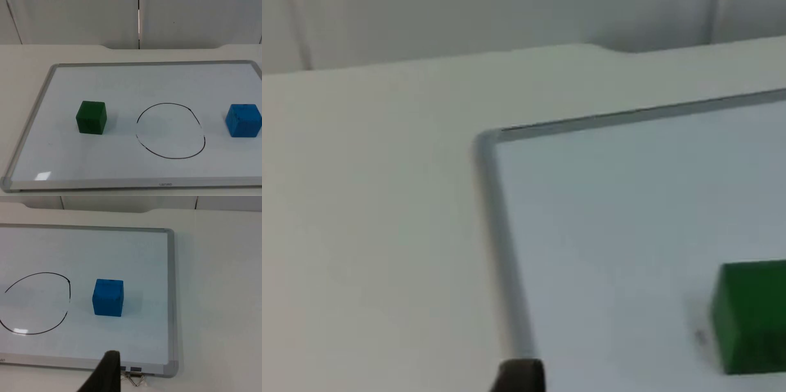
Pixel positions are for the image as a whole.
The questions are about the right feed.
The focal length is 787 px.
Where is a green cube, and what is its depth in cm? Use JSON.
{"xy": [763, 316], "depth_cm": 45.5}
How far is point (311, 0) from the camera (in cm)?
67.7
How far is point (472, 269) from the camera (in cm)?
55.1
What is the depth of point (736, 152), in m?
0.636
